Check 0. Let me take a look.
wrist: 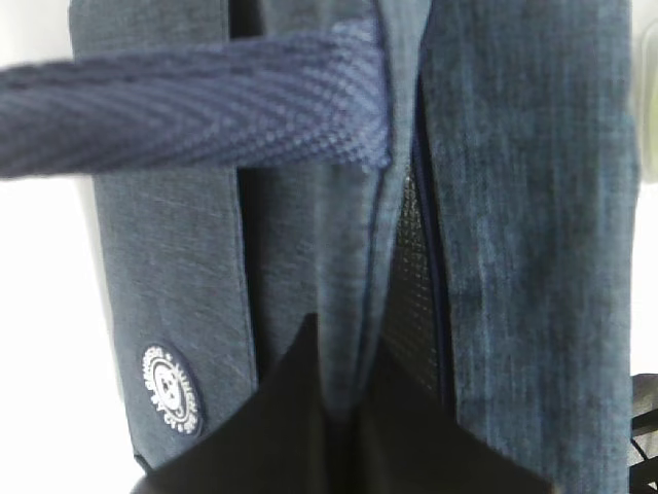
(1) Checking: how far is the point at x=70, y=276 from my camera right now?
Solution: Judging by eye, the point at x=70, y=276 is 280 millimetres from the camera.
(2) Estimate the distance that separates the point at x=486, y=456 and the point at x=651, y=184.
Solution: The distance of the point at x=486, y=456 from the point at x=651, y=184 is about 406 millimetres.
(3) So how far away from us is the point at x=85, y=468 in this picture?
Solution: Seen from the camera, the point at x=85, y=468 lies at a depth of 297 millimetres.
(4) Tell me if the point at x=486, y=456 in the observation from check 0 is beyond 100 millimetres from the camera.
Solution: no
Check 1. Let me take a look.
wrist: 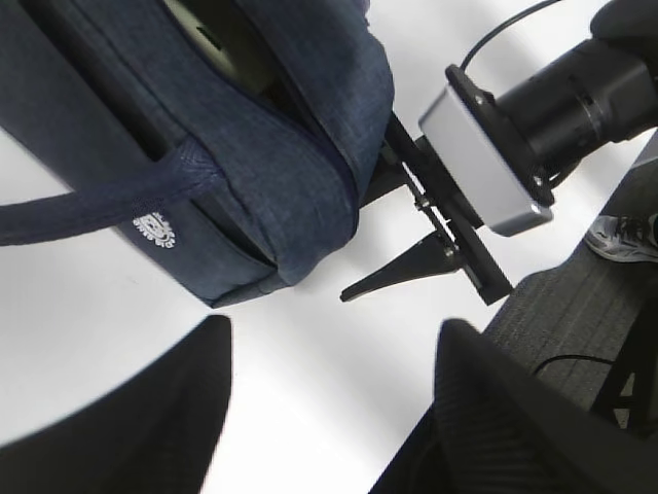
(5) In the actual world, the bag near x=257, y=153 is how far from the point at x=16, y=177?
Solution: A string stretched from the bag near x=257, y=153 to the point at x=16, y=177 would measure 266 millimetres.
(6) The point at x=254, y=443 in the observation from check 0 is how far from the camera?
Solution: The point at x=254, y=443 in the observation from check 0 is at a depth of 68 millimetres.
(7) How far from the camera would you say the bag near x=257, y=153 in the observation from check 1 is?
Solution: The photo places the bag near x=257, y=153 in the observation from check 1 at a depth of 179 millimetres.
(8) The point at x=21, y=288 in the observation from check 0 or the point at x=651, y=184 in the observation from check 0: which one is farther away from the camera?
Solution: Of the point at x=21, y=288 in the observation from check 0 and the point at x=651, y=184 in the observation from check 0, the more distant from the viewpoint is the point at x=651, y=184 in the observation from check 0.
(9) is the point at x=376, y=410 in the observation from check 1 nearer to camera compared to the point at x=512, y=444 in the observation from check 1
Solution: no
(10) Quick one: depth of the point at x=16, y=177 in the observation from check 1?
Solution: The point at x=16, y=177 in the observation from check 1 lies at roughly 360 millimetres from the camera.
